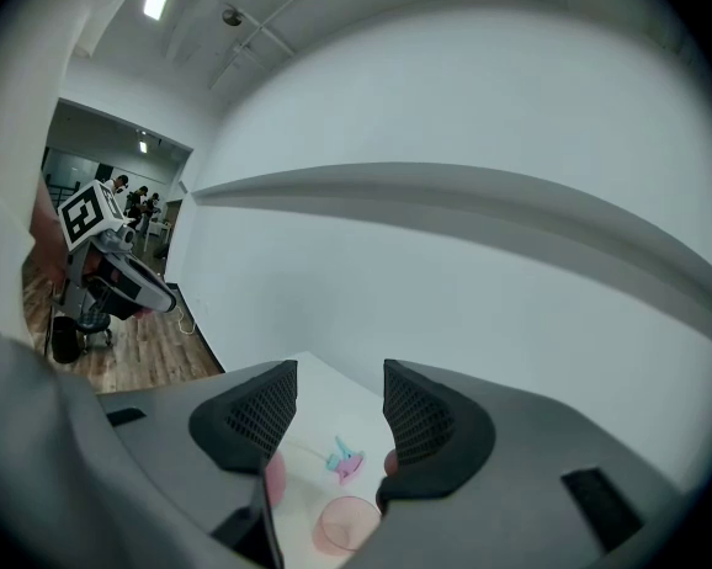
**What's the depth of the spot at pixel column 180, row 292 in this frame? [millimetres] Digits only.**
2079

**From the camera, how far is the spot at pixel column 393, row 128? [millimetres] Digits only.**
500

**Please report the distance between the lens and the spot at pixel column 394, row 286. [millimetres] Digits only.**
626

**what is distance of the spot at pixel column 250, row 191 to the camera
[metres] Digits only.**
1.219

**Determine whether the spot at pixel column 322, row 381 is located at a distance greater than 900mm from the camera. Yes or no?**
no

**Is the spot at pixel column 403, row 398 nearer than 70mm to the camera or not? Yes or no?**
no

